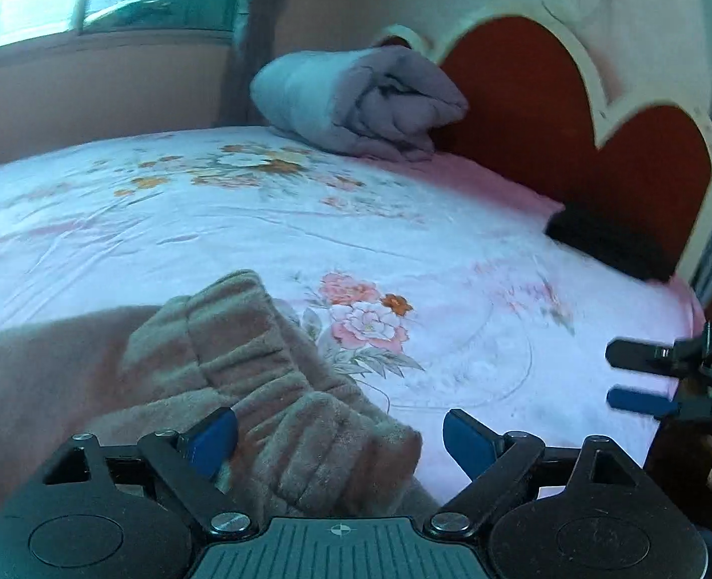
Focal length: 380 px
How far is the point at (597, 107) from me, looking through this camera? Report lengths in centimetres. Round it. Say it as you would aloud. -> Eighty-three centimetres.
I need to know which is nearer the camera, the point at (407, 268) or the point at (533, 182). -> The point at (407, 268).
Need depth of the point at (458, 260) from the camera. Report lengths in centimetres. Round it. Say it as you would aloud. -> Fifty-one centimetres.
